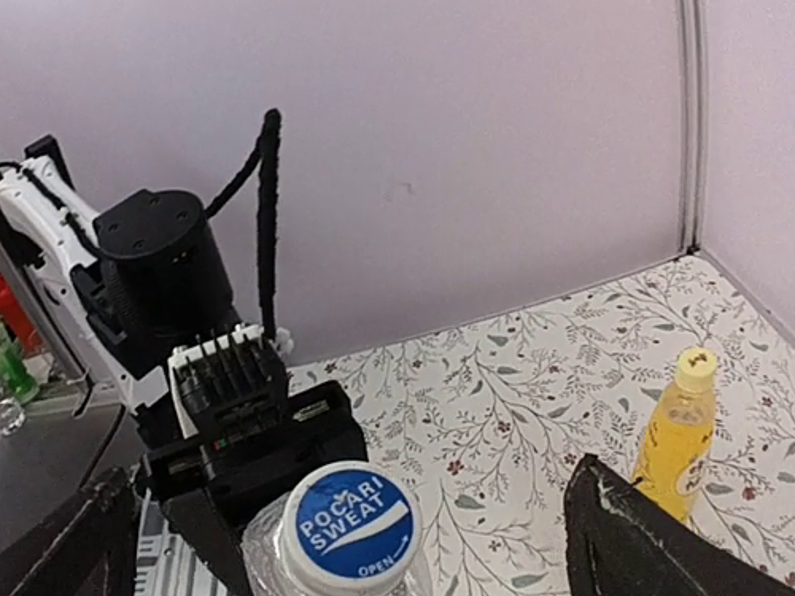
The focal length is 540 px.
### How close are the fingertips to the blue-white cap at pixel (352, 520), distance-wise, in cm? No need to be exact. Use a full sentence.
From the fingertips, the distance to the blue-white cap at pixel (352, 520) comes to 1 cm.

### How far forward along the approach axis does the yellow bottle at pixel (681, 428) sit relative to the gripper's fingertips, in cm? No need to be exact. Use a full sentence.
The axial distance from the jaws to the yellow bottle at pixel (681, 428) is 17 cm.

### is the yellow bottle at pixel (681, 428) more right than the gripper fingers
yep

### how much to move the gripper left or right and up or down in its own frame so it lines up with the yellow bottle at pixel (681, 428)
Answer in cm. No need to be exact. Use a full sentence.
The sideways and vertical offset from the gripper's axis to the yellow bottle at pixel (681, 428) is 25 cm to the right and 19 cm down.

